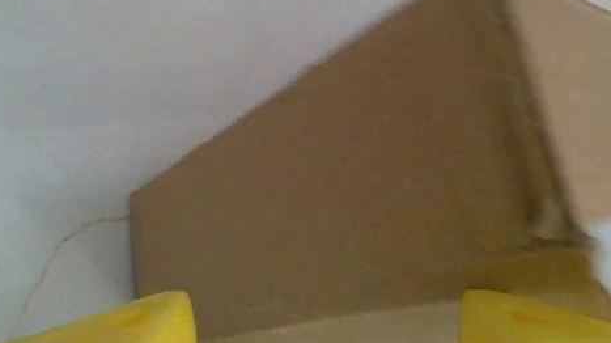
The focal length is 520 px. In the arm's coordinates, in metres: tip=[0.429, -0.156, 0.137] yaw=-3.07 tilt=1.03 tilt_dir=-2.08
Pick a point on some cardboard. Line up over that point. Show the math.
Cardboard: pixel (503, 115)
Where the gripper would land: (99, 316)
Error right in the image ≈ 0.006 m
Error up in the image ≈ 0.031 m
Image right, in the arm's axes = (cos(yaw), sin(yaw)) = (cos(-3.07), sin(-3.07)) = (-0.997, -0.072)
Image up, in the arm's axes = (-sin(yaw), cos(yaw)) = (0.072, -0.997)
Move = error right × image right + error up × image up = 0.006 × (-0.997, -0.072) + 0.031 × (0.072, -0.997) = (-0.004, -0.031) m
New position = tip + move = (0.429, -0.156) + (-0.004, -0.031) = (0.425, -0.187) m
Length of the move = √((-0.004)² + (-0.031)²) = 0.031 m
Lined up already (within 0.02 m)? 0.031 ≥ 0.02, so no
